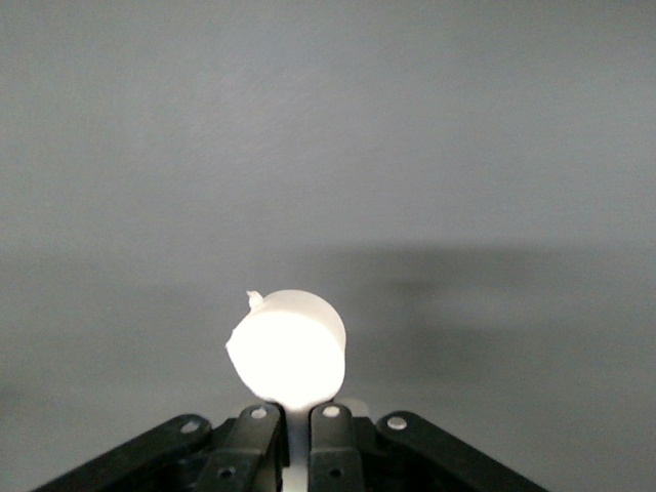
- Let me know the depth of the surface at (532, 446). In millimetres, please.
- ~301 millimetres
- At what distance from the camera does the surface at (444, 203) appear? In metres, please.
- ~0.273 metres
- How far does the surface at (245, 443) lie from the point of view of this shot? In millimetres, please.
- ~103 millimetres
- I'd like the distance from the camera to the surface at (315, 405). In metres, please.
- ~0.124 metres
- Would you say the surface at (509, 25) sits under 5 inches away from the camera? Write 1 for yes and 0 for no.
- 0
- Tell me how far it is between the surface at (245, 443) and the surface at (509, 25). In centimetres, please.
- ~28.0 centimetres
